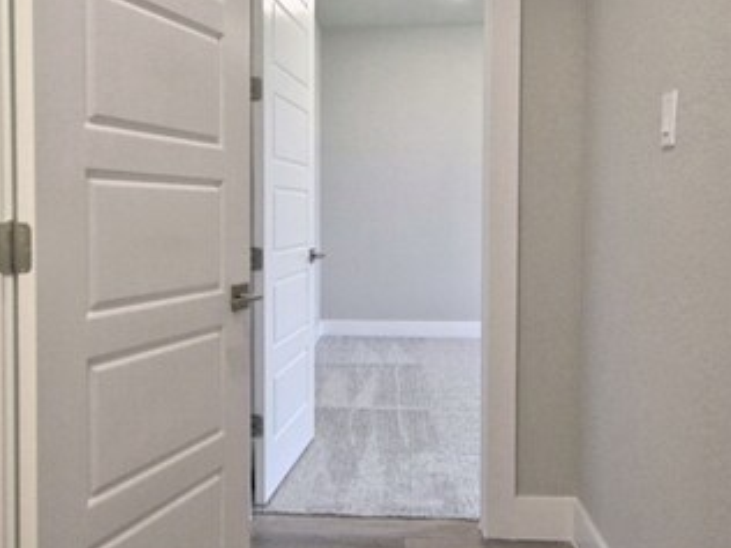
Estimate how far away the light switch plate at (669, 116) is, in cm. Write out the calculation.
Endpoints: (669, 90), (668, 148)
True size ≈ 12.7 cm
Size in pixels = √((669 − 668)² + (148 − 90)²) = 58 px
Focal length ≈ 750 px
Depth = focal length × true size / size in pixels = 750 × 12.7 / 58 = 164.2 cm
